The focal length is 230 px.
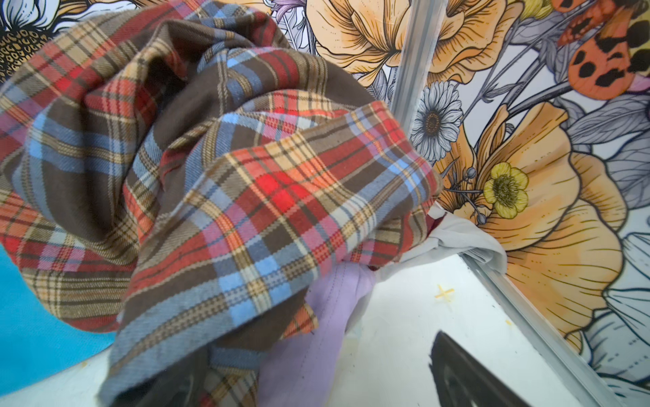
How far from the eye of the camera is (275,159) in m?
0.099

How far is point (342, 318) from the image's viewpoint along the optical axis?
0.158m

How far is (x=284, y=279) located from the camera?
3.01 inches

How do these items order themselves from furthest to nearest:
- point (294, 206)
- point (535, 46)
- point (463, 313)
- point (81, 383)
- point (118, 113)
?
1. point (535, 46)
2. point (463, 313)
3. point (81, 383)
4. point (118, 113)
5. point (294, 206)

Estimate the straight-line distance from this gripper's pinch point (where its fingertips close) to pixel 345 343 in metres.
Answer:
0.108

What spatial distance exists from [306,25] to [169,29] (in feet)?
0.968

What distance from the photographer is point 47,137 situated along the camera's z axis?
0.113 meters

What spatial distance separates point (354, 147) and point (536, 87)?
0.253 m

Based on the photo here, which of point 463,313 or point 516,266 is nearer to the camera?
point 463,313

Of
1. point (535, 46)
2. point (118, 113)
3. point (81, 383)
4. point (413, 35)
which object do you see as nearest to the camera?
point (118, 113)

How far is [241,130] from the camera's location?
0.108 metres

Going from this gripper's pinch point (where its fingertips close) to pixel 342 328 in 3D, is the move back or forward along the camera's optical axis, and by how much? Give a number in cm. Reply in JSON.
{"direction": "forward", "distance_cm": 6.0}

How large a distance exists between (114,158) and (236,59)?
3.44 inches

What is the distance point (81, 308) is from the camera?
143mm

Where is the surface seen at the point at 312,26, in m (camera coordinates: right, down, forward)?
(-0.009, -0.273, 0.352)

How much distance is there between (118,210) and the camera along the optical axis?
140 millimetres

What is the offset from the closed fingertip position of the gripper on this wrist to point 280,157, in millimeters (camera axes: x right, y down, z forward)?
(-16, -74, 6)

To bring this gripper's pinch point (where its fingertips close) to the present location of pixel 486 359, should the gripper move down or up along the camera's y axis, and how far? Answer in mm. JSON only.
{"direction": "down", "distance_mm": 58}

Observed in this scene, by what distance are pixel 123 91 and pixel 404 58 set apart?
1.410 ft

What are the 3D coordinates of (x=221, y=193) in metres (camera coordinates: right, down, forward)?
(-0.037, -0.008, 0.087)

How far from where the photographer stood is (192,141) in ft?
0.428

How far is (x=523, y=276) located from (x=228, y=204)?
34.9 cm

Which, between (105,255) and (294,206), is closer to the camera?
(294,206)

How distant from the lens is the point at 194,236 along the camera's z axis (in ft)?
0.266

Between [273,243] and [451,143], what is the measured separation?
380 mm

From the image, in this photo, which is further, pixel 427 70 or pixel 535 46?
pixel 427 70

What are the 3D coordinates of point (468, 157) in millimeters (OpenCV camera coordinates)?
(220, -79, 334)
